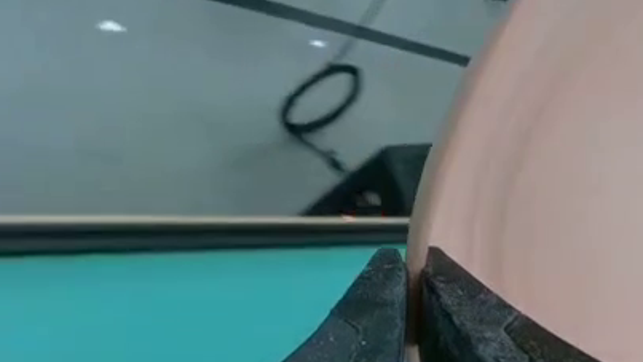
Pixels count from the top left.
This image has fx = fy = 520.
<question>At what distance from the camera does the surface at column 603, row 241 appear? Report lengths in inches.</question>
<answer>4.9 in</answer>
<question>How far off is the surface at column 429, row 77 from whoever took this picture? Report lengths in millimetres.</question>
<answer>2175 mm</answer>
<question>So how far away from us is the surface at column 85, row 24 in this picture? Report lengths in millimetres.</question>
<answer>1498 mm</answer>
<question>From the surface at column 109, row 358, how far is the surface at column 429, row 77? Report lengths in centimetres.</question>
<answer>200.7 cm</answer>
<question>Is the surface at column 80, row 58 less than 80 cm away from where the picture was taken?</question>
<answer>no</answer>
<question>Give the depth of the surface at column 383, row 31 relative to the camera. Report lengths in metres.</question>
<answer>2.125 m</answer>
